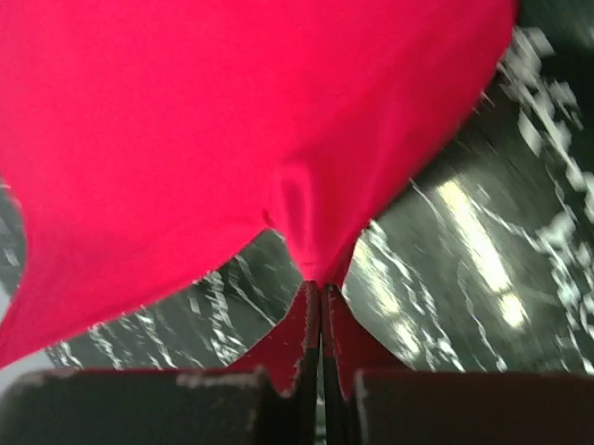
What depth would a depth sensor at the camera report for the cloth at (x=219, y=116)?
[a] 28 cm
[b] 14 cm
[c] 9 cm
[d] 20 cm
a
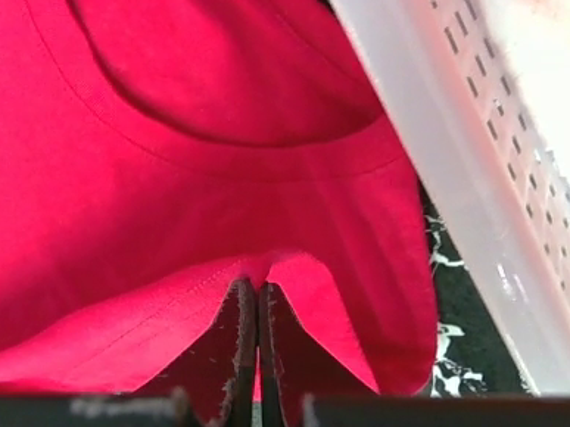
What depth would a depth sensor at the camera report for point (x=454, y=71)?
[a] 23 cm
[b] 48 cm
[c] 102 cm
[d] 11 cm
d
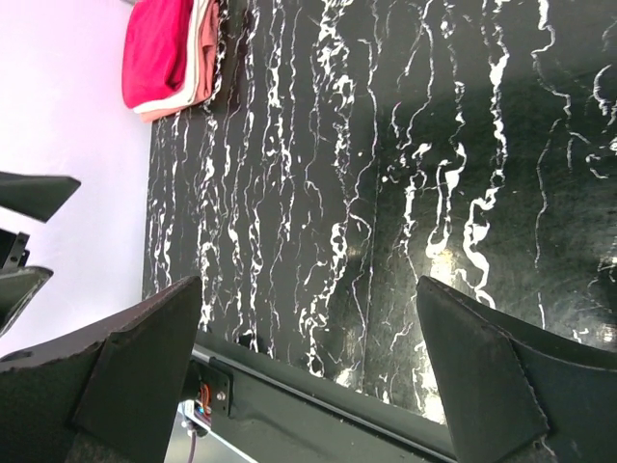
What depth would a depth sensor at the camera report for the red shirt at (x=155, y=48)?
[a] 102 cm
[b] 66 cm
[c] 42 cm
b
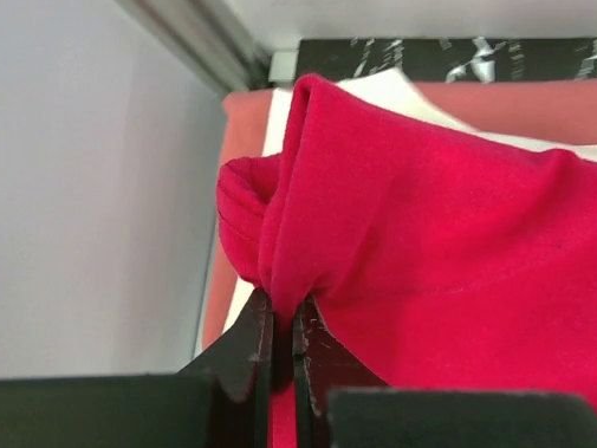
What depth would a depth sensor at the camera report for the red t-shirt at (x=468, y=267)?
[a] 4 cm
[b] 9 cm
[c] 2 cm
[d] 17 cm
d
